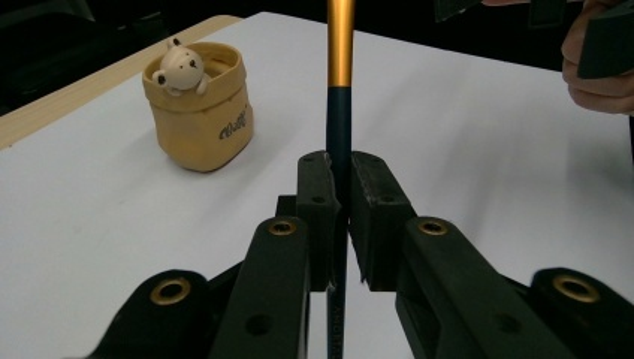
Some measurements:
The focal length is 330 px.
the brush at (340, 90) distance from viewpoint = 9 centimetres.
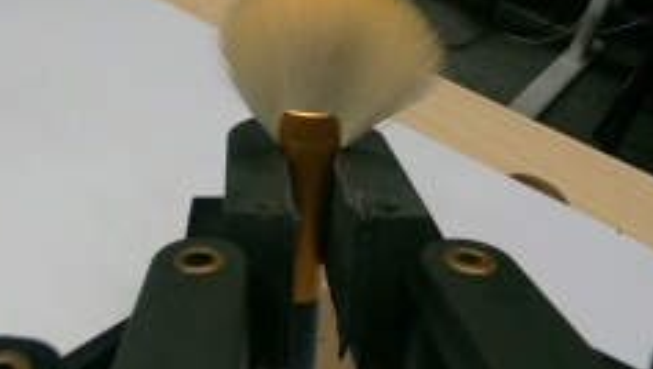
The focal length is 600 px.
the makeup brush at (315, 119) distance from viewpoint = 9 centimetres.
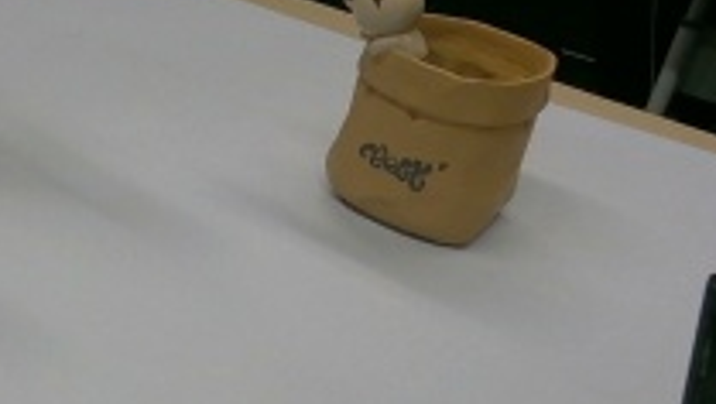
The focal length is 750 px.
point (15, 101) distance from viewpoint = 39 centimetres.
